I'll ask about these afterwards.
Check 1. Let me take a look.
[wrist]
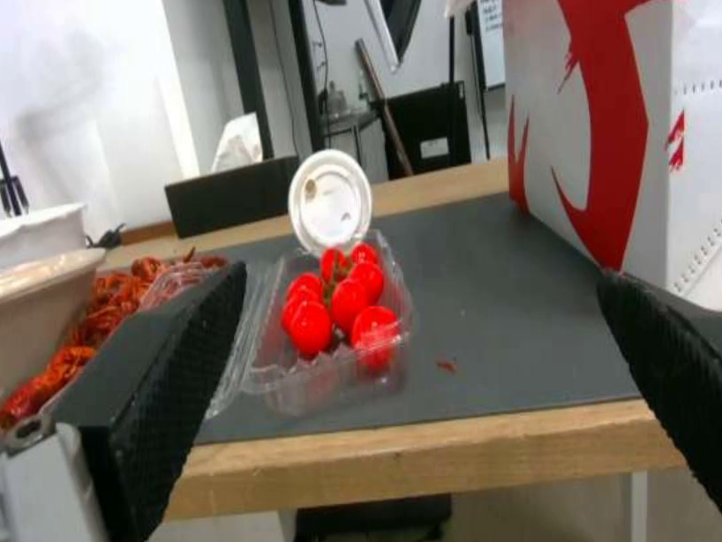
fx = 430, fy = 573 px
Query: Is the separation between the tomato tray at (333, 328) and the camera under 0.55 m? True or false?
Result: True.
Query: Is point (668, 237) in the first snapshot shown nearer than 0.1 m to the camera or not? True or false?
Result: False.
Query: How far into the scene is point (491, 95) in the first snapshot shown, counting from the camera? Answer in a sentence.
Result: The distance from the camera to point (491, 95) in the first snapshot shown is 2.557 m.
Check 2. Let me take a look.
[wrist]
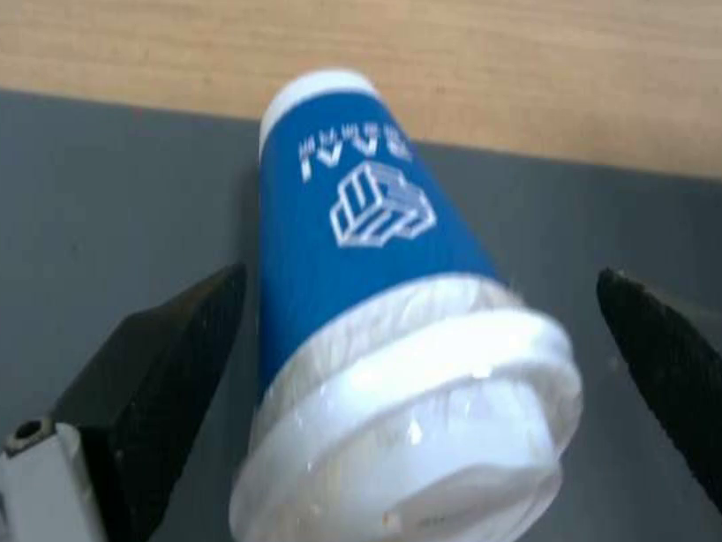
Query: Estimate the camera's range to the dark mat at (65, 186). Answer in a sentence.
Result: The image puts the dark mat at (65, 186) at a depth of 0.199 m.
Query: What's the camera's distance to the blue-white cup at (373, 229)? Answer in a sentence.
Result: The depth of the blue-white cup at (373, 229) is 0.103 m.
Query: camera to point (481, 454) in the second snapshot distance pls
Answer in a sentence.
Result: The distance from the camera to point (481, 454) in the second snapshot is 0.081 m.
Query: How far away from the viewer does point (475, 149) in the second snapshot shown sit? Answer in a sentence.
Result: The camera is separated from point (475, 149) in the second snapshot shown by 0.228 m.
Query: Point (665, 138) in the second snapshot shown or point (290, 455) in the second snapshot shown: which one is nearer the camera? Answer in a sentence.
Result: Of the two, point (665, 138) in the second snapshot shown and point (290, 455) in the second snapshot shown, the one nearest the camera is point (290, 455) in the second snapshot shown.
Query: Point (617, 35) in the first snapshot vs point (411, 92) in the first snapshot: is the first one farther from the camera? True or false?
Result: False.
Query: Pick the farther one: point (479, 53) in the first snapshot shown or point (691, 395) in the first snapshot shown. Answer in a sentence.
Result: Comparing point (479, 53) in the first snapshot shown with point (691, 395) in the first snapshot shown, the object at greater depth is point (479, 53) in the first snapshot shown.
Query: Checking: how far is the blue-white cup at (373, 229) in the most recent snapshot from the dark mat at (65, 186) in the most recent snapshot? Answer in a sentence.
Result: Measured in 3D, the distance from the blue-white cup at (373, 229) in the most recent snapshot to the dark mat at (65, 186) in the most recent snapshot is 0.169 m.
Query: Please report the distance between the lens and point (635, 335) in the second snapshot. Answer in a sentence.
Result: The estimated depth of point (635, 335) in the second snapshot from the camera is 0.100 m.
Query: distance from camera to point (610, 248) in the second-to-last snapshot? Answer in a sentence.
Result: The range from the camera to point (610, 248) in the second-to-last snapshot is 0.279 m.
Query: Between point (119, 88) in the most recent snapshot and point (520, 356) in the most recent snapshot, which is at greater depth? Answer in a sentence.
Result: Out of point (119, 88) in the most recent snapshot and point (520, 356) in the most recent snapshot, the one further from the camera is point (119, 88) in the most recent snapshot.
